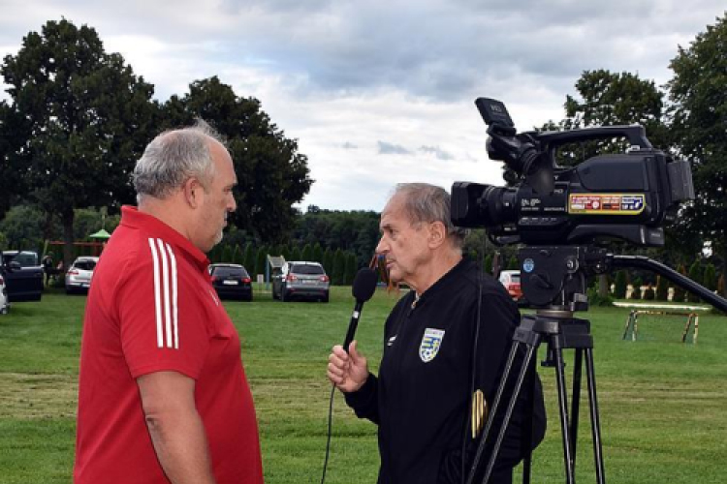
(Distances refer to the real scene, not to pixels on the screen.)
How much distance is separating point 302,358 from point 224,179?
52.6 feet

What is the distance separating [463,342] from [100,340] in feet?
4.55

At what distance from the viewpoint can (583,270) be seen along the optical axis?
363 centimetres

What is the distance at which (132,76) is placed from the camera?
54.1 m

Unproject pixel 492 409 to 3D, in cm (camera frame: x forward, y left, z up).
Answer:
(371, -46, -60)

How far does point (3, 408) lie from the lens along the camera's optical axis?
40.5 feet

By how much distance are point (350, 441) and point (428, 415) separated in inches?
260

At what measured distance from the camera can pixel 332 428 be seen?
36.8 ft

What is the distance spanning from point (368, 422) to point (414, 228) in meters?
7.77

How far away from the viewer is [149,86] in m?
54.4

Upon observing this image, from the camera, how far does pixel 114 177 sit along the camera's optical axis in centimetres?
5116

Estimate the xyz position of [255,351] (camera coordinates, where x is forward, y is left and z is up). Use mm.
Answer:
(20406, 2108, -2146)

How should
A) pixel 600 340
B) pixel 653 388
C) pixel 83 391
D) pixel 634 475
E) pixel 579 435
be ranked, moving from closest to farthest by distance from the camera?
pixel 83 391 → pixel 634 475 → pixel 579 435 → pixel 653 388 → pixel 600 340

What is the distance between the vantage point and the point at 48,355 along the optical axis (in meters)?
18.7

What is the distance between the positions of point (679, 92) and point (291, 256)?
105 ft

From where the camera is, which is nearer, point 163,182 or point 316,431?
point 163,182

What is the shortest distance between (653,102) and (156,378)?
55719 mm

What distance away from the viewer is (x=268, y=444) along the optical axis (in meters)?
10.2

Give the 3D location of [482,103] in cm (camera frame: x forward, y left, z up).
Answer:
(380, -43, 51)

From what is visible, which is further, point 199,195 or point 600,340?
point 600,340

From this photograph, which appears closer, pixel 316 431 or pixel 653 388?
pixel 316 431

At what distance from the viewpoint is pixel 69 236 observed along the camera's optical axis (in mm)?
53969

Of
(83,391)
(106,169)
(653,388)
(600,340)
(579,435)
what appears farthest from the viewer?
(106,169)
